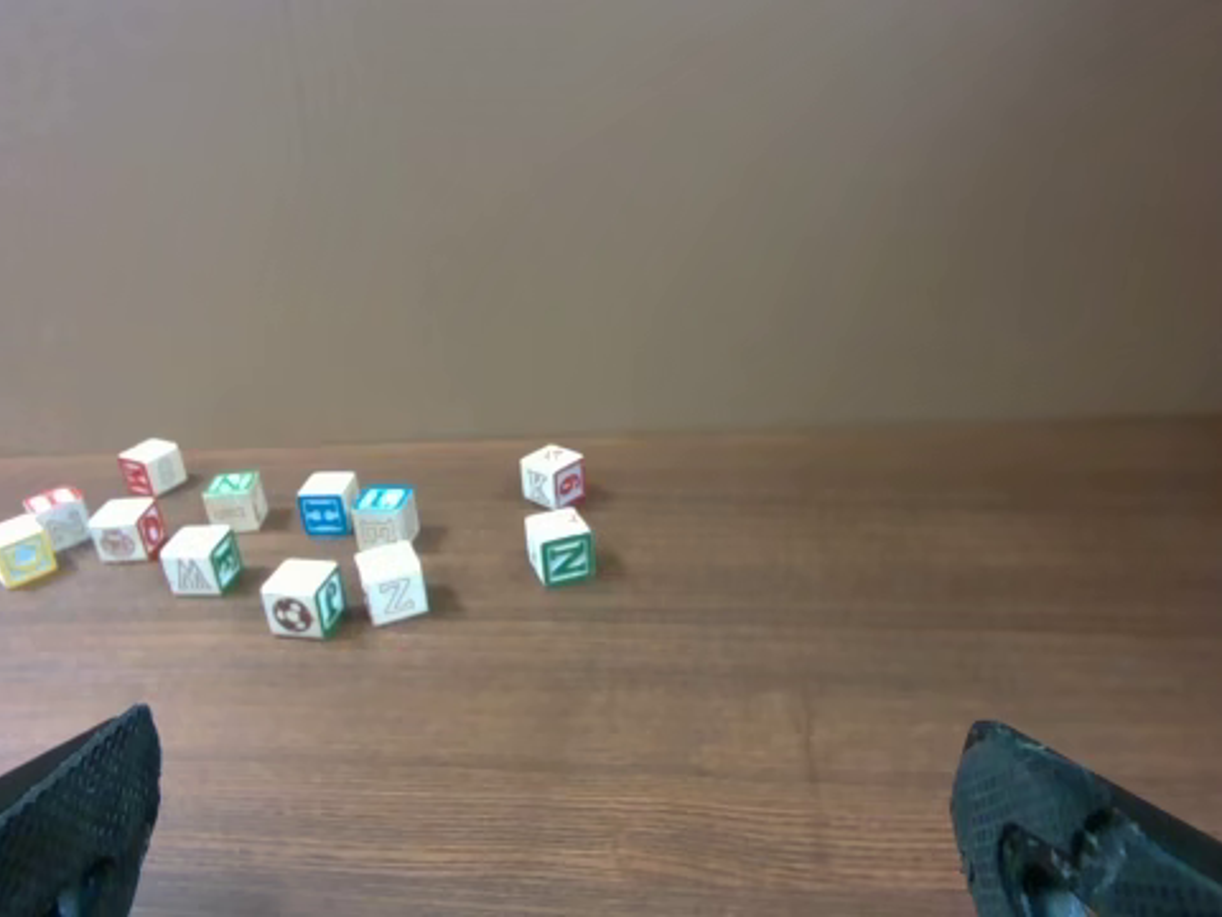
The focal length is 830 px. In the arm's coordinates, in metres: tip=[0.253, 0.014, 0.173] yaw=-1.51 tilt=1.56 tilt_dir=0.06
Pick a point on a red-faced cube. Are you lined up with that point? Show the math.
Red-faced cube: at (551, 469)
Where the gripper would land, going straight down: below the image
Error right in the image ≈ -0.017 m
Error up in the image ≈ 0.398 m
Image right, in the arm's axes = (cos(yaw), sin(yaw)) = (cos(-1.51), sin(-1.51)) = (0.061, -0.998)
Image up, in the arm's axes = (-sin(yaw), cos(yaw)) = (0.998, 0.061)
Move = error right × image right + error up × image up = -0.017 × (0.061, -0.998) + 0.398 × (0.998, 0.061) = (0.396, 0.041) m
Target = tip + move = (0.253, 0.014) + (0.396, 0.041) = (0.649, 0.055) m
Distance to move = √(0.396² + 0.041²) = 0.398 m
Lined up (within 0.02 m)? 0.398 ≥ 0.02, so no
